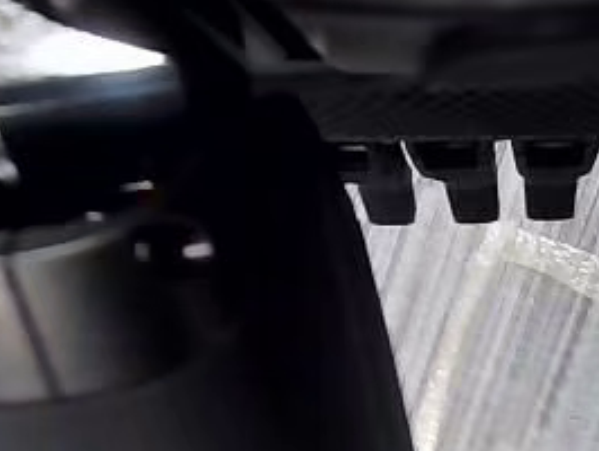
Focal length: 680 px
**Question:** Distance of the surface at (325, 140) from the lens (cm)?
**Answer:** 7.8

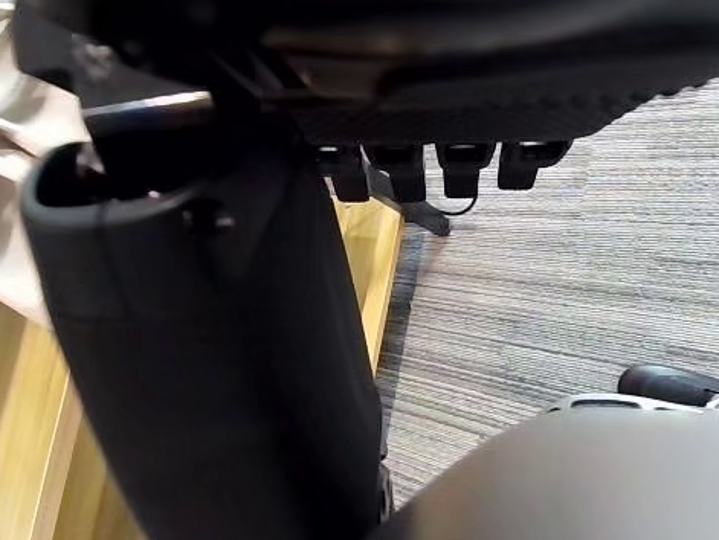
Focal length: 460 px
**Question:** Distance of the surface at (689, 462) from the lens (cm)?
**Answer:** 7.0

